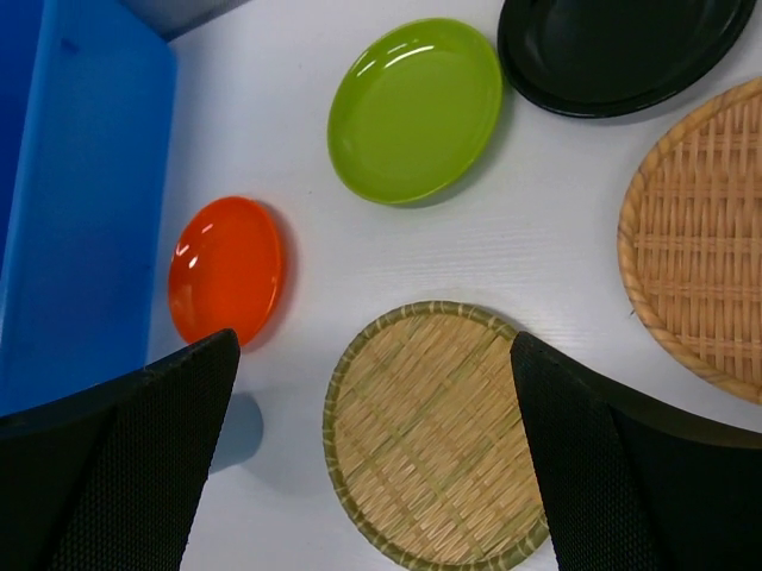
Since the green plate located at [417, 104] won't move, the orange plate located at [226, 273] must go to the right in the image to meet it.
direction to move the orange plate located at [226, 273] to reach the tan woven plate located at [426, 451], left or right: right
The tan woven plate located at [426, 451] is the target; the vertical direction the green plate located at [417, 104] needs to travel in the image is down.
The answer for where the orange plate located at [226, 273] is vertically in the image relative to the green plate located at [417, 104] is down.
